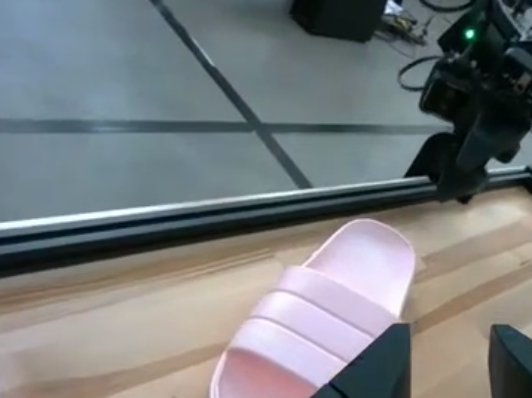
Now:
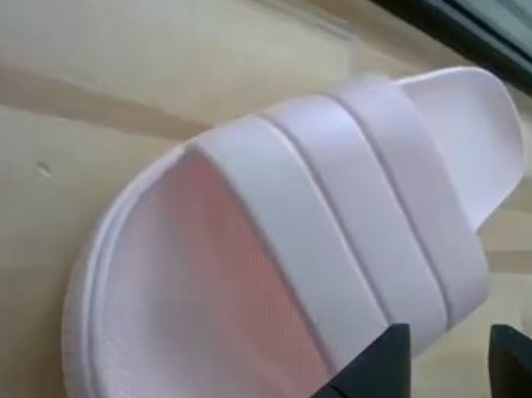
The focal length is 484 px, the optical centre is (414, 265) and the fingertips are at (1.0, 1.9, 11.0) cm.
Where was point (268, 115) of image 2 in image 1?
[252, 316]
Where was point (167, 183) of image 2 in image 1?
[227, 369]
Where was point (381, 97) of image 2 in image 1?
[298, 276]
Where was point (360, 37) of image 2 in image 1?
[278, 251]
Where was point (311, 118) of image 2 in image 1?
[271, 304]
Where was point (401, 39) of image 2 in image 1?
[301, 235]
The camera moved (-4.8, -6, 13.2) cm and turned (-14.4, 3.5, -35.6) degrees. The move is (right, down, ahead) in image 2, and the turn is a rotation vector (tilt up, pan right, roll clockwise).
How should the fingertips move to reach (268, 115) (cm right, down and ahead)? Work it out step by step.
In image 1: (252, 316)
Lens distortion: small
Without the rotation = (252, 316) rotated by (14.4, -3.5, 35.6) degrees = (253, 82)
Shift in y = 82 - 115 = -33 px
Pixels from centre = 82 - 265 = -183 px
Depth = (focal length · move down - pixels from centre · move ahead) / shift = (484 · (-6) - (-183) · 13.2) / (-33) = (-2904 - (-2415.6)) / (-33) = -488.4 / (-33) = 14.8 cm
Right of the camera = (x - centre x) · depth / focal length = (268 - 414) · 14.8 / 484 = -4.5 cm
Down from the camera = (y - centre y) · depth / focal length = (115 - 265) · 14.8 / 484 = -4.6 cm
From the fingertips = (right, down, depth) - fingertips = (-4.5, -4.6, 14.8) - (1.0, 1.9, 11.0) = (-5.5, -6.5, 3.8) cm
Would closing now pinch that exact spot? no
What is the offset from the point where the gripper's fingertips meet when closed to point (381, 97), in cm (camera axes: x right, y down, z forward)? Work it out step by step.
In image 1: (298, 276)
Lens distortion: small
Without the rotation = (298, 276) rotated by (14.4, -3.5, 35.6) degrees = (317, 75)
Shift in x = 317 - 381 = -64 px
Pixels from centre = 317 - 414 = -97 px
Depth = (focal length · move right - pixels from centre · move ahead) / shift = (484 · (-4.8) - (-97) · 13.2) / (-64) = (-2323.2 - (-1280.4)) / (-64) = -1042.8 / (-64) = 16.3 cm
Right of the camera = (x - centre x) · depth / focal length = (381 - 414) · 16.3 / 484 = -1.1 cm
Down from the camera = (y - centre y) · depth / focal length = (97 - 265) · 16.3 / 484 = -5.7 cm
From the fingertips = (right, down, depth) - fingertips = (-1.1, -5.7, 16.3) - (1.0, 1.9, 11.0) = (-2.1, -7.6, 5.3) cm
Would closing now pinch that exact spot? no
